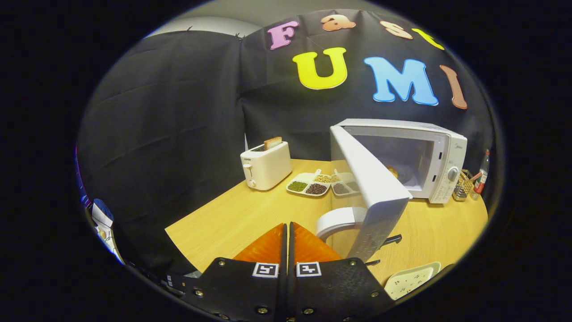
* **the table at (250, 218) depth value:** 39.6 cm
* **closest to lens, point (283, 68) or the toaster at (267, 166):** The toaster at (267, 166)
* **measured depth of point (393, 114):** 52.9 cm
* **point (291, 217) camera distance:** 39.0 cm
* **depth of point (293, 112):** 77.2 cm
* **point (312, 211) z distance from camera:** 40.2 cm
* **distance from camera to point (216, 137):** 76.7 cm
